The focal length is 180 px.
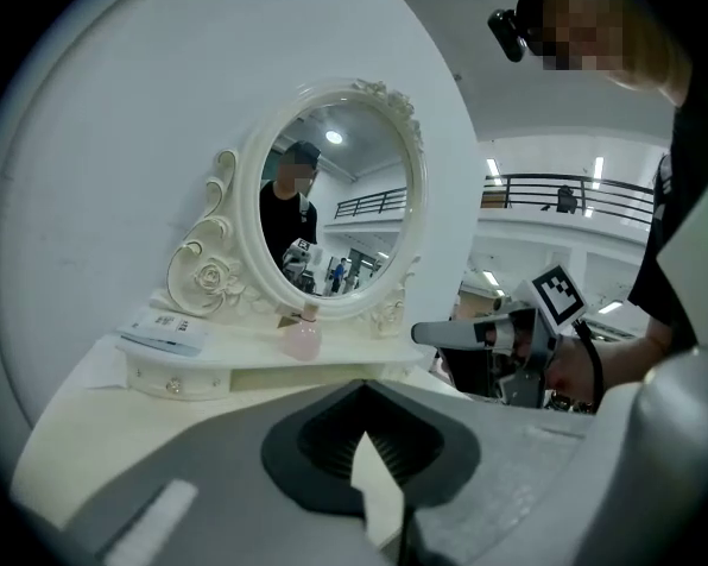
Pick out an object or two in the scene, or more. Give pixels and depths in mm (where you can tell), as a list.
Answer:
- little round knob [171, 385]
- small bottle [303, 338]: 318 mm
- flat white box [163, 331]

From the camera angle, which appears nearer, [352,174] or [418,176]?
[352,174]

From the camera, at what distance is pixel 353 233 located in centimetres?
49.1

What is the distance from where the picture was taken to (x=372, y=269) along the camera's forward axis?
55.6 centimetres

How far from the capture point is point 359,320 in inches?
20.64

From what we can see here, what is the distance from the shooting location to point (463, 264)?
98.2 centimetres

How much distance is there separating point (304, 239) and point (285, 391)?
34.1cm

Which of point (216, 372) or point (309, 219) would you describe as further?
point (309, 219)

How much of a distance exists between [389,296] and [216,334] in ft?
1.554

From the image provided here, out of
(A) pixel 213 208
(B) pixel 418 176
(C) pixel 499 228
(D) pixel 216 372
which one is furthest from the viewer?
(C) pixel 499 228

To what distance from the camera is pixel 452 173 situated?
2.269ft

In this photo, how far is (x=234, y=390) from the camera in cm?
26.8

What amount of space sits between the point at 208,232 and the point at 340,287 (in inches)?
13.27

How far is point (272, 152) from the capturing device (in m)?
0.308

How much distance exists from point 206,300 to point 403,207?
0.601 meters

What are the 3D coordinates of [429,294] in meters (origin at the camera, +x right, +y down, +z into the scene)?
(0.335, 0.049, 0.758)

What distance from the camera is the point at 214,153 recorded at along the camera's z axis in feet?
0.796

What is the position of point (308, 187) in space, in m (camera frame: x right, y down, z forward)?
(-0.107, -0.223, 0.388)
